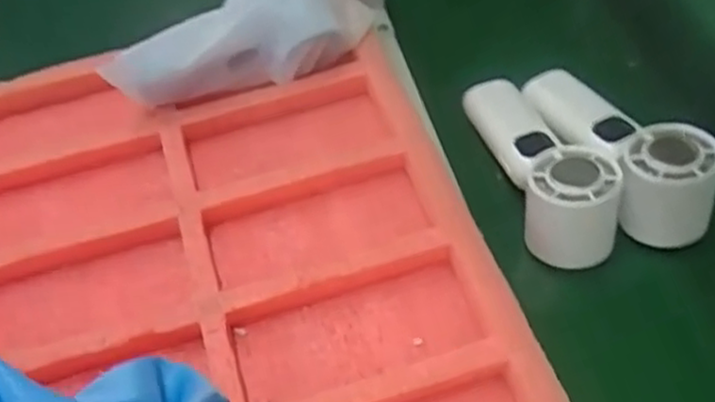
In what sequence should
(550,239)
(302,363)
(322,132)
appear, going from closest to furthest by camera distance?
(302,363) < (550,239) < (322,132)

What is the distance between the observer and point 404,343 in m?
0.420

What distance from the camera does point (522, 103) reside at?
52.0 centimetres

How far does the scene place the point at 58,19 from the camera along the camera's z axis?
1.083m

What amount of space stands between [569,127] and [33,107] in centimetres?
38.6

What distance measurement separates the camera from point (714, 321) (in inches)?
34.45

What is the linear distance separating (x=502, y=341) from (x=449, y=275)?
2.53 inches

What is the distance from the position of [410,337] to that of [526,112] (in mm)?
185

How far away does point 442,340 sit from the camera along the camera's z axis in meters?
0.414

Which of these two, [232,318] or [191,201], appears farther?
[191,201]

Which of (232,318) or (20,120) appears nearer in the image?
(232,318)

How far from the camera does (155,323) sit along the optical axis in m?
0.425

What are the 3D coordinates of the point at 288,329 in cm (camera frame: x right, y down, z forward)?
(-4.1, 7.6, 43.2)

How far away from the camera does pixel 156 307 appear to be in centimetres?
43.7

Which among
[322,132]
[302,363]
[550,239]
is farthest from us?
[322,132]

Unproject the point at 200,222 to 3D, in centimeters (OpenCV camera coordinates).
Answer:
(-10.1, 1.4, 47.4)

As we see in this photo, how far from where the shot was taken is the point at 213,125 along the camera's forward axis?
0.529m

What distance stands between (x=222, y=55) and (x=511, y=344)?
287 millimetres

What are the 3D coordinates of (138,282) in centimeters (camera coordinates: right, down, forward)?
(-13.6, 5.1, 45.8)

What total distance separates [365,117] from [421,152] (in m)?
0.059

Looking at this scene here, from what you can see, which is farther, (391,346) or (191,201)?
(191,201)

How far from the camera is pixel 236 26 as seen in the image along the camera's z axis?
20.97 inches

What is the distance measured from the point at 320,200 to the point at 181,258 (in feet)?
0.323
